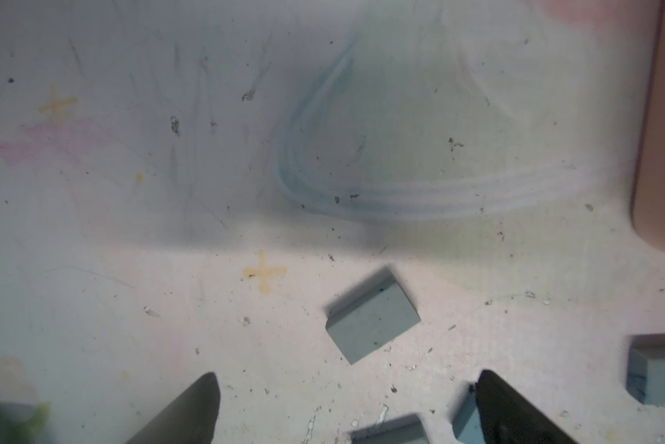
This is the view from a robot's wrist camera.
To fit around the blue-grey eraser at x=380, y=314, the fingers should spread 2.6 cm.
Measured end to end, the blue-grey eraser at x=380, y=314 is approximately 4.4 cm.
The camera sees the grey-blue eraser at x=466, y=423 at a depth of 14.0 cm.
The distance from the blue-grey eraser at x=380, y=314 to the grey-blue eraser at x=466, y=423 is 7.4 cm.
